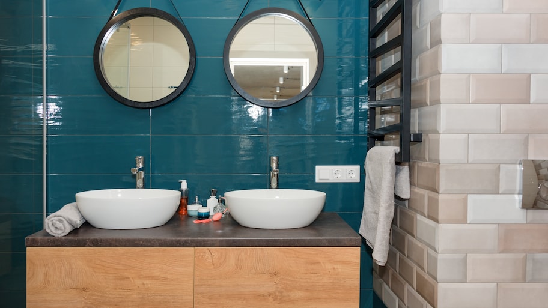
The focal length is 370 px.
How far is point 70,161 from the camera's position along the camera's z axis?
2.03 meters

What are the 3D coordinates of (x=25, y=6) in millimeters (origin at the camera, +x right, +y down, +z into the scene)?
(-1252, -742, 1878)

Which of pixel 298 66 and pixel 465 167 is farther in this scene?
pixel 298 66

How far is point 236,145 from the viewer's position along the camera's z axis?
2.06m

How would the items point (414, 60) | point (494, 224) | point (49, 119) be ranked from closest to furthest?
point (494, 224) → point (414, 60) → point (49, 119)

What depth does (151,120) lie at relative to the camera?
2.04 meters

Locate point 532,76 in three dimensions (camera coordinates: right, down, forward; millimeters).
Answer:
(916, -275, 1322)

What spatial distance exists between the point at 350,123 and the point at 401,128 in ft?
1.86

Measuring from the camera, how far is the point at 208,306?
4.85ft

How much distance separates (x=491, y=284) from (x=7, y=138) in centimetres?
216

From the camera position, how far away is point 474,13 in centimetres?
133

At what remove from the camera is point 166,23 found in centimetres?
204

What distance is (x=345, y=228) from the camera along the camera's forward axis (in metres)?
1.65

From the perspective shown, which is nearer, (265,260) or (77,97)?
(265,260)

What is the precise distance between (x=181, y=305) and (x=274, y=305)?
37 cm

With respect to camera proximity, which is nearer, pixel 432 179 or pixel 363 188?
pixel 432 179

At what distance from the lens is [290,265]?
148 cm

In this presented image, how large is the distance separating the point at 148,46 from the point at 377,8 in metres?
1.27

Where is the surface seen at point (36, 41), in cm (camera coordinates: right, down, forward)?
(-125, -59, 196)

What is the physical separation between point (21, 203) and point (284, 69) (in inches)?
59.5

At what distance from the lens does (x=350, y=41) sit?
2068mm

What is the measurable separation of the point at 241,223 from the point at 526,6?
136cm

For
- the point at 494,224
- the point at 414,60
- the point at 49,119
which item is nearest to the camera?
the point at 494,224
